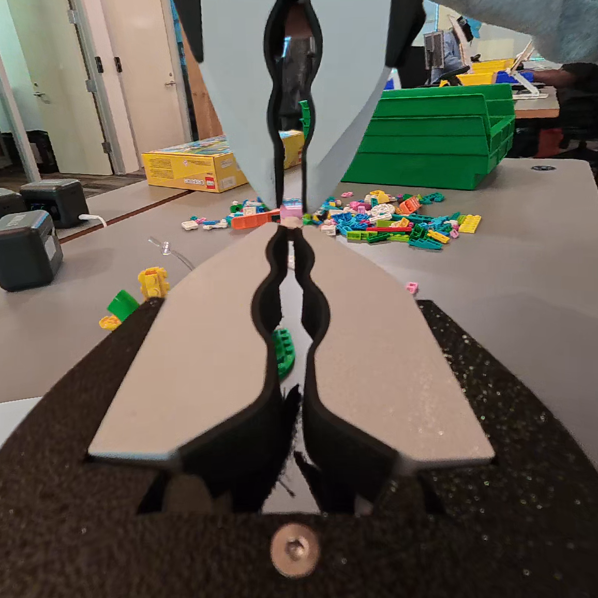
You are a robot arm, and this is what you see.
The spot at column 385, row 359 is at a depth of 8.2 cm.
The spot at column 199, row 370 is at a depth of 7.9 cm.
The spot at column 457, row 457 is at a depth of 6.7 cm.
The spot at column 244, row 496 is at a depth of 19.4 cm.
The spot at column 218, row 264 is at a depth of 10.6 cm.
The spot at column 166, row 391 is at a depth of 7.5 cm.
